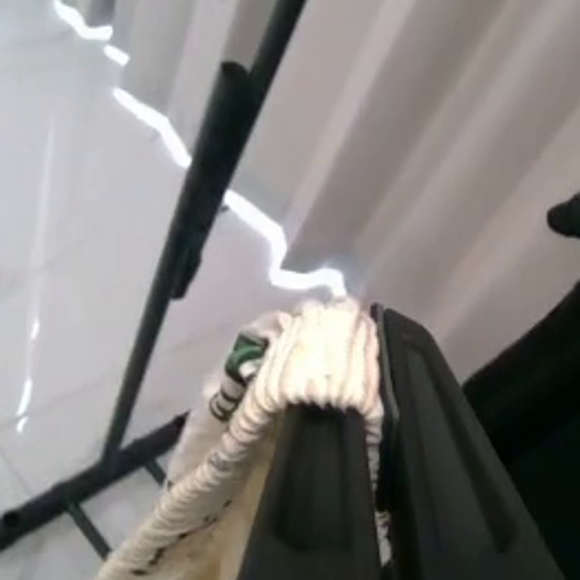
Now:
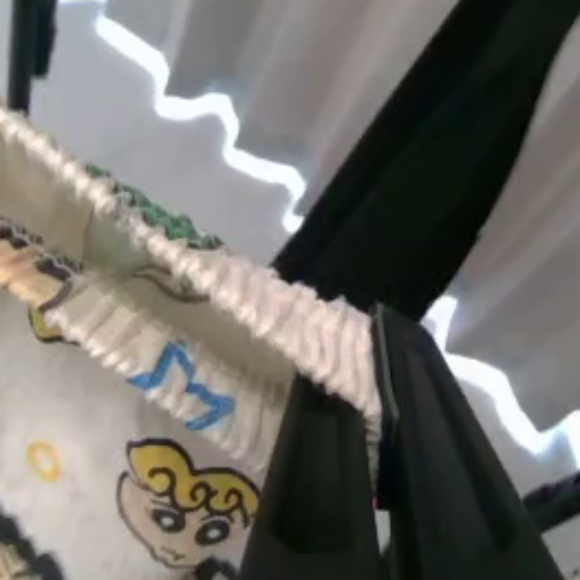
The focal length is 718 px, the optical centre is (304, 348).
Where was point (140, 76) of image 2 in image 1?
[262, 253]
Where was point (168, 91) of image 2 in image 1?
[288, 271]
